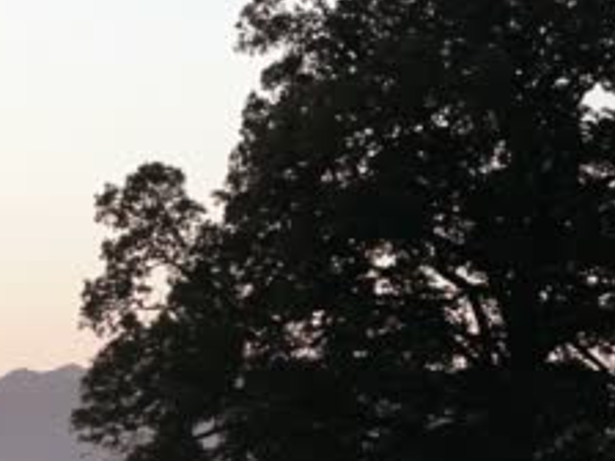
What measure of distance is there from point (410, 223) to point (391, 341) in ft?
8.34

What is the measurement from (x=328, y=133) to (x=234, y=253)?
385 centimetres

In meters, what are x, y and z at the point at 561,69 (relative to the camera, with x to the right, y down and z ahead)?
(5.56, -3.53, 44.58)

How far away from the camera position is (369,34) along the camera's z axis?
149 feet

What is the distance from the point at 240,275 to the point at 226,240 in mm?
892

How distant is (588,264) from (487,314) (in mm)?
3055

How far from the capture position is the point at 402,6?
4489 cm

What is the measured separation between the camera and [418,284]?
4446 centimetres

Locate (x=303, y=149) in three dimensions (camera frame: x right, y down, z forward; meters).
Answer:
(-0.08, -1.70, 42.98)

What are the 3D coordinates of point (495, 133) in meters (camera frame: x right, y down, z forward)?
(3.97, -2.06, 43.13)

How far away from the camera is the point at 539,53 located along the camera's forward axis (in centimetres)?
4413

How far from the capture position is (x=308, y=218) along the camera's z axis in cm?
4332

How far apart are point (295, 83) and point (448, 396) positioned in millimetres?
7837

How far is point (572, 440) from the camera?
144ft

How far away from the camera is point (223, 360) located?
143ft

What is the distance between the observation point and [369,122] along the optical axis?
43.1m

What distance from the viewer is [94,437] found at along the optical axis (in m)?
45.0

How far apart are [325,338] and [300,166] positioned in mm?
3778
